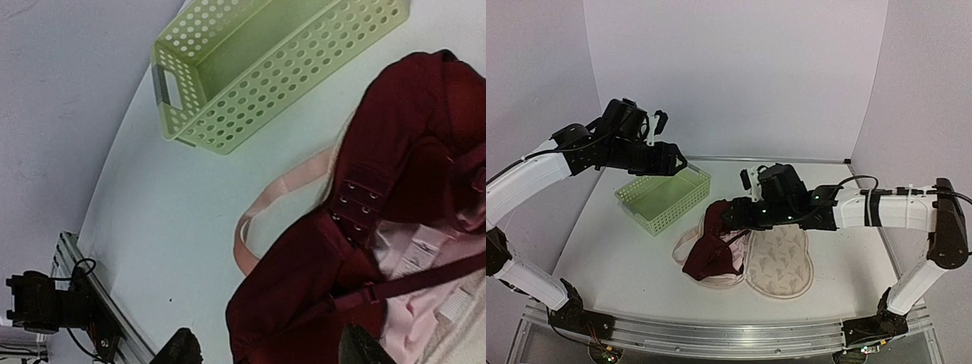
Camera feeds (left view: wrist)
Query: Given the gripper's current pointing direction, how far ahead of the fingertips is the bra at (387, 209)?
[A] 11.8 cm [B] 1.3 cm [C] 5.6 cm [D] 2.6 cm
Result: A
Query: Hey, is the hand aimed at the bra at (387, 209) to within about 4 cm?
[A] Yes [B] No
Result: B
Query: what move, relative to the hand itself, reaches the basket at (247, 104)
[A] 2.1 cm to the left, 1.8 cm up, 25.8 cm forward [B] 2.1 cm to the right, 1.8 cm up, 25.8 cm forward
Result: A
